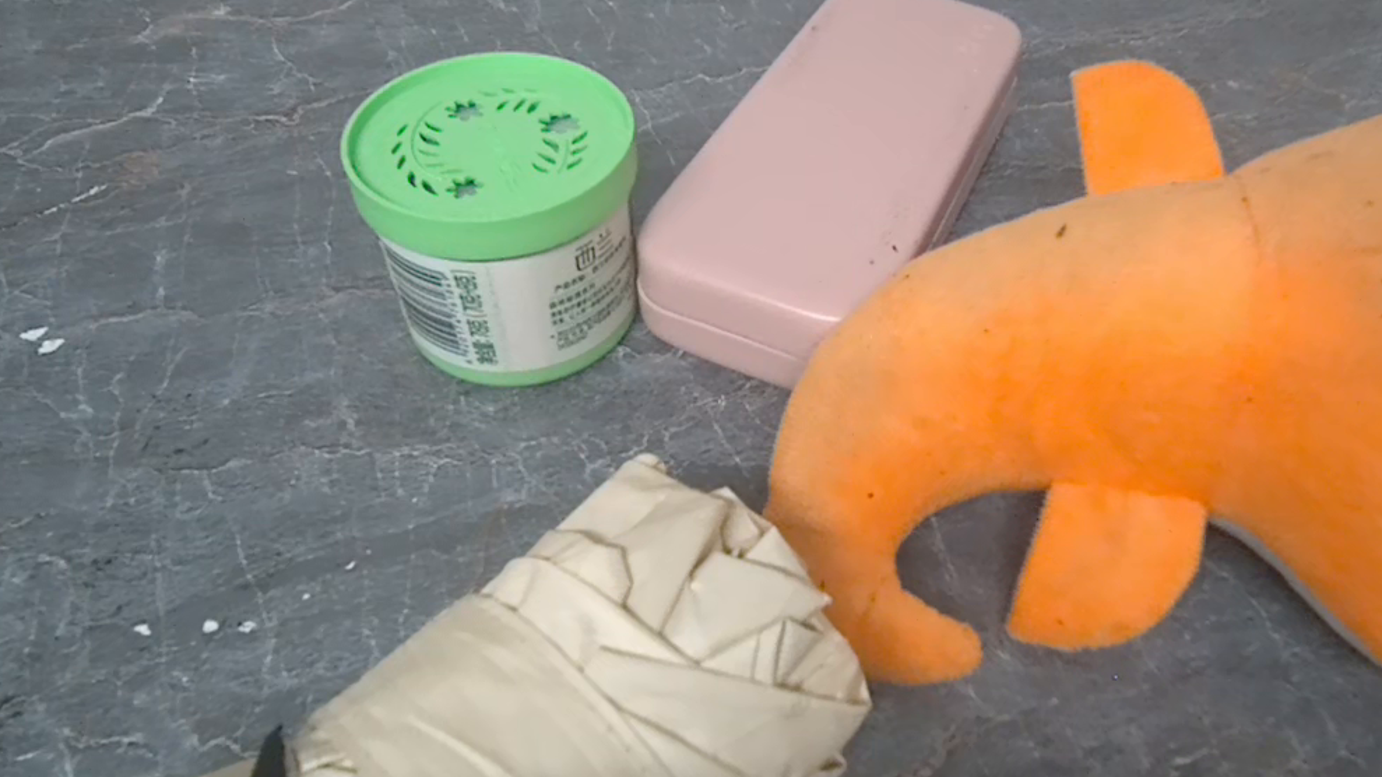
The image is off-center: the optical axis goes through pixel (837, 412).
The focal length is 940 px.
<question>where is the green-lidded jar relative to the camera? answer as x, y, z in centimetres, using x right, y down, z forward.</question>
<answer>-7.2, -5.8, 21.7</answer>
